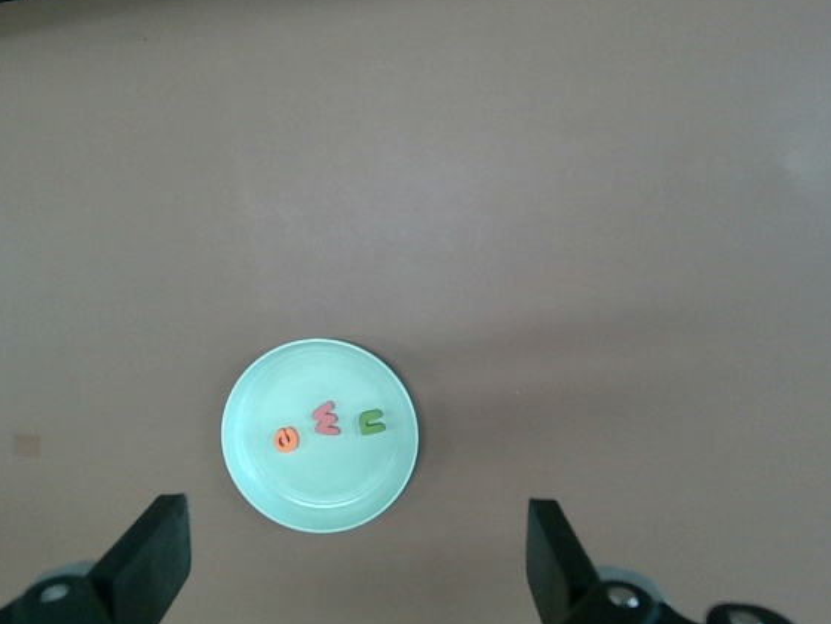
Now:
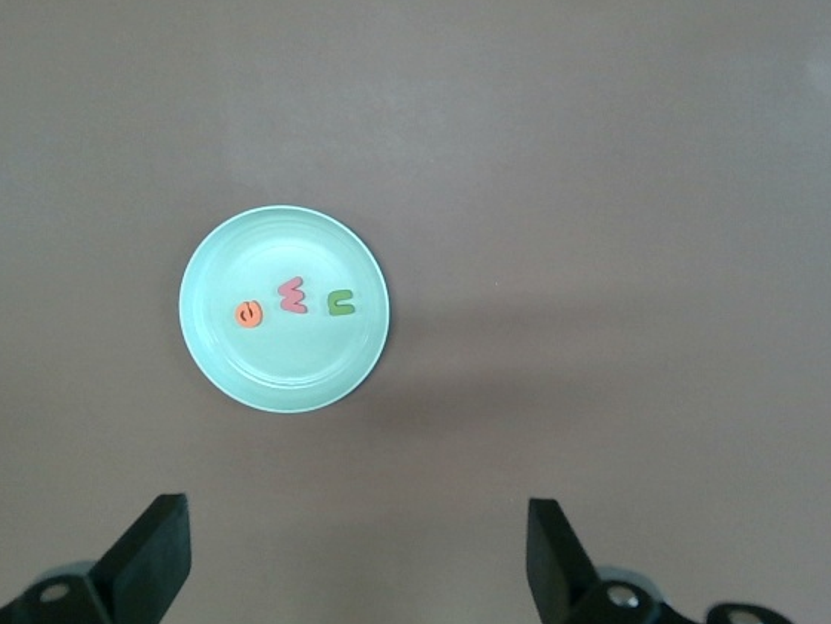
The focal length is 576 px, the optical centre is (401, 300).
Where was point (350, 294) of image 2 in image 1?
[380, 413]
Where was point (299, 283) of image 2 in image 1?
[331, 406]
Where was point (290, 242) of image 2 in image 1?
[320, 370]
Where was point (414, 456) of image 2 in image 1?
[454, 564]
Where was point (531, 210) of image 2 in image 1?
[543, 320]
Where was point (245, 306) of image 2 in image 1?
[282, 432]
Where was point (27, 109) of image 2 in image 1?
[77, 269]
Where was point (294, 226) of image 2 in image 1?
[323, 355]
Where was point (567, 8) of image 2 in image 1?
[556, 137]
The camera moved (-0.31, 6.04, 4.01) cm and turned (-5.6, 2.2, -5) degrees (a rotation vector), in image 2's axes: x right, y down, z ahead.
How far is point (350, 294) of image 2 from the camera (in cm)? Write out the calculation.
Same point in image 1: (380, 413)
Lens distortion: small
Corrected for the turn = (380, 413) rotated by (5.6, -2.2, 5) degrees = (351, 353)
Disparity in y = 353 − 294 = 59 px
Pixels from centre = 353 − 300 = 53 px
Depth = (focal length × move down − pixels from centre × move ahead) / disparity = (576 × 6.04 − 53 × 4.01) / 59 = (3479.04 − 212.53) / 59 = 3266.51 / 59 = 55.4 cm
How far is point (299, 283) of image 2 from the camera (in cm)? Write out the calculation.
Same point in image 1: (331, 406)
Lens distortion: small
Corrected for the turn = (331, 406) rotated by (5.6, -2.2, 5) degrees = (303, 342)
Disparity in y = 342 − 283 = 59 px
Pixels from centre = 342 − 300 = 42 px
Depth = (focal length × move down − pixels from centre × move ahead) / disparity = (576 × 6.04 − 42 × 4.01) / 59 = (3479.04 − 168.42) / 59 = 3310.62 / 59 = 56.1 cm
